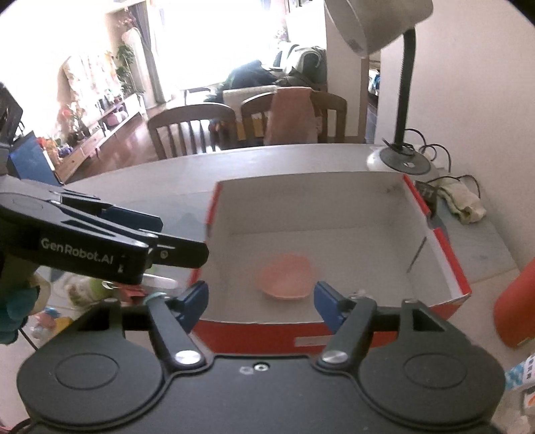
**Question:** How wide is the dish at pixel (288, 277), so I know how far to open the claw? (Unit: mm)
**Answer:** roughly 73 mm

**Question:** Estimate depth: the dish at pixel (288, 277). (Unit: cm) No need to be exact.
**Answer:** The depth is 32 cm.

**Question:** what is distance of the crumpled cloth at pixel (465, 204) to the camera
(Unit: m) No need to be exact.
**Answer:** 0.38 m, roughly.

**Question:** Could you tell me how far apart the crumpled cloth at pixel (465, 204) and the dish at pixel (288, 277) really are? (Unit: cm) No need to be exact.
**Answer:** Close to 40 cm.

